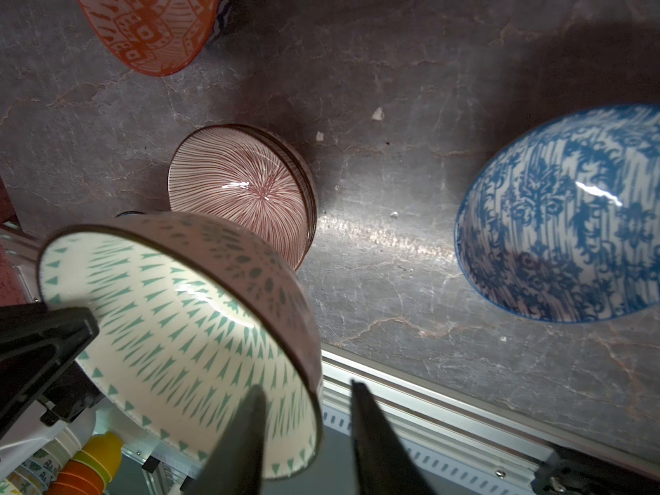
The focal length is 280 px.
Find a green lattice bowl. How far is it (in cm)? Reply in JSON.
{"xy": [194, 298], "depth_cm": 15.1}
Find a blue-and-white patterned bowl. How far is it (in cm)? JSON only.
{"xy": [579, 229], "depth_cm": 18.6}
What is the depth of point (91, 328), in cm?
11.9
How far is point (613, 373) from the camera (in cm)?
23.2
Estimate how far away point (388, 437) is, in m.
0.07
